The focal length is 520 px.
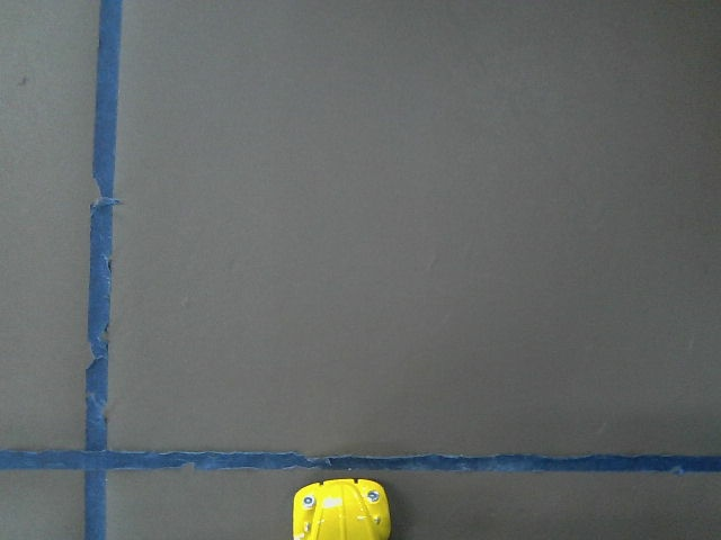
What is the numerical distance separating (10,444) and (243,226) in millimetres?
154

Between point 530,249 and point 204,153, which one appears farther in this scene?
point 530,249

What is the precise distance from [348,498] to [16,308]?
0.602ft

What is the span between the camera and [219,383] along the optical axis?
262 mm

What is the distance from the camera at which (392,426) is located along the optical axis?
274mm

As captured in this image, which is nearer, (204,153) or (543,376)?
(204,153)

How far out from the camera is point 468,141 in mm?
274

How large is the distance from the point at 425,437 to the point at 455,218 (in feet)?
0.380

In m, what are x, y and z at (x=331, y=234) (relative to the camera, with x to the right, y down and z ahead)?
(-0.015, -0.020, 0.267)

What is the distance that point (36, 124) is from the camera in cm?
24.8

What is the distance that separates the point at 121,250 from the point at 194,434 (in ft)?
0.322

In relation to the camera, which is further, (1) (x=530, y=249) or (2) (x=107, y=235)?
(1) (x=530, y=249)

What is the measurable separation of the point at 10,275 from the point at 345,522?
0.649 ft

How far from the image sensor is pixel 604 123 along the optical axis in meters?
0.283

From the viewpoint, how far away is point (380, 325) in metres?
0.271

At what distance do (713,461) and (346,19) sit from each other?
1.035 feet

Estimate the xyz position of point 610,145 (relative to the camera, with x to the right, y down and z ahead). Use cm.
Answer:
(13.5, -6.9, 28.3)

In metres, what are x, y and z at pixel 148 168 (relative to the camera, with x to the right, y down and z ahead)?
(-0.103, -0.051, 0.255)

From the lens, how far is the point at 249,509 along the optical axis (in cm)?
26.6

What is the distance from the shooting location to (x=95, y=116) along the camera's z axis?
0.825 ft

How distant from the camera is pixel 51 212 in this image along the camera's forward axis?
0.250m
